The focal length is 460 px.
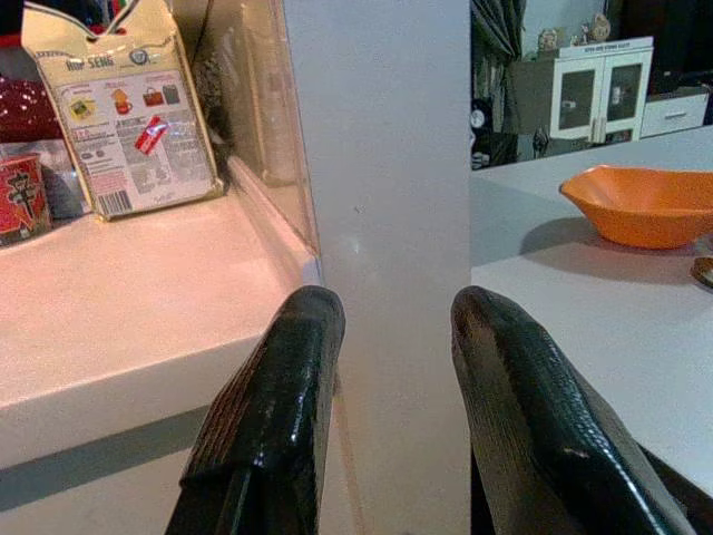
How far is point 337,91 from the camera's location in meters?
0.219

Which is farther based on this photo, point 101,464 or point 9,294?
point 9,294

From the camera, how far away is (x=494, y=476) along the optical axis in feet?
0.250

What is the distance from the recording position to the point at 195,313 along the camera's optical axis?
277 millimetres

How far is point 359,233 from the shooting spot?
249 mm

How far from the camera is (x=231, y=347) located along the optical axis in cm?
24.4

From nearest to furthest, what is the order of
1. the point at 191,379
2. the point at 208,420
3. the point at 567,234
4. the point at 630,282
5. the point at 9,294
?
the point at 208,420, the point at 191,379, the point at 9,294, the point at 630,282, the point at 567,234

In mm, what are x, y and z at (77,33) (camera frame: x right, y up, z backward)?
(-304, 247, -480)

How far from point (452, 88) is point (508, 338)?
19.5cm

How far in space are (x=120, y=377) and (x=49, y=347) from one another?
0.223 feet

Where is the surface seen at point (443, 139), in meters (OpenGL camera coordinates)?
(0.044, 0.068, -0.245)

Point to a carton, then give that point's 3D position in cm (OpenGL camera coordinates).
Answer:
(117, 106), at (-25.6, 16.7, -47.1)

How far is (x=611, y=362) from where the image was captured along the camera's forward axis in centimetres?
32.3

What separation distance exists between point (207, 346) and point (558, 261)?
38.2cm

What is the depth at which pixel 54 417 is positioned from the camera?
0.723ft

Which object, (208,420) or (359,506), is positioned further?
(359,506)

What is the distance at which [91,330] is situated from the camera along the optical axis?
0.272 metres

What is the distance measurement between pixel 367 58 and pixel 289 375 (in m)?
0.191
